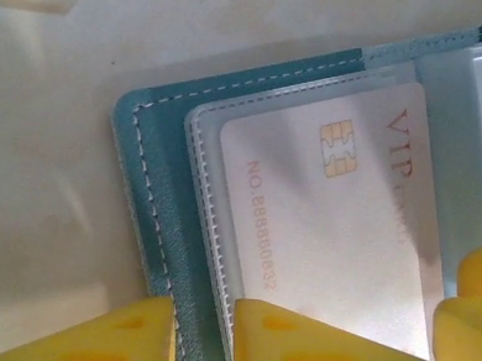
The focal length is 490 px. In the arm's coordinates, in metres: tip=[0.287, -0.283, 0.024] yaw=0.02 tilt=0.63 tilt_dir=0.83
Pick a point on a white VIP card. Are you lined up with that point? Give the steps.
White VIP card: pixel (328, 178)
Spot straight below the gripper: (196, 316)
Offset right in the image ≈ 0.029 m
Offset up in the image ≈ 0.027 m
Image right, in the arm's axes = (cos(yaw), sin(yaw)) = (cos(0.02), sin(0.02)) = (1.000, 0.020)
Image up, in the arm's axes = (-sin(yaw), cos(yaw)) = (-0.020, 1.000)
Move = offset right * image right + offset up * image up = 0.029 * (1.000, 0.020) + 0.027 * (-0.020, 1.000) = (0.028, 0.028) m
Goal = tip + move = (0.287, -0.283) + (0.028, 0.028) = (0.315, -0.255) m
Length of the move = sqrt(0.028^2 + 0.028^2) = 0.040 m
Lined up (within 0.02 m)? 0.040 >= 0.02, so no
